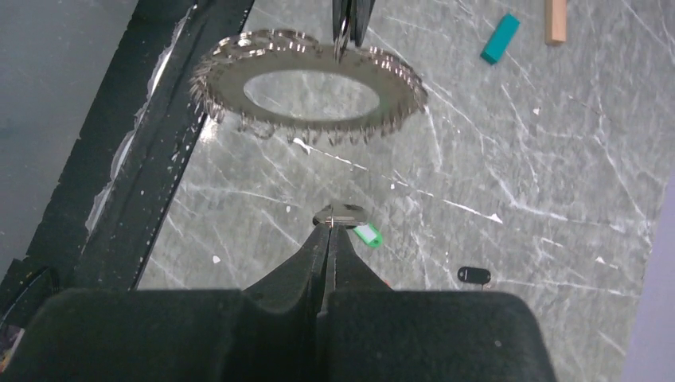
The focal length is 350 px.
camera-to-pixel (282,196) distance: 44.2 centimetres
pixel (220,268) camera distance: 42.3 centimetres
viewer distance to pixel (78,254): 38.8 centimetres
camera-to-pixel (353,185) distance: 46.1 centimetres
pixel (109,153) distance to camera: 39.9 centimetres
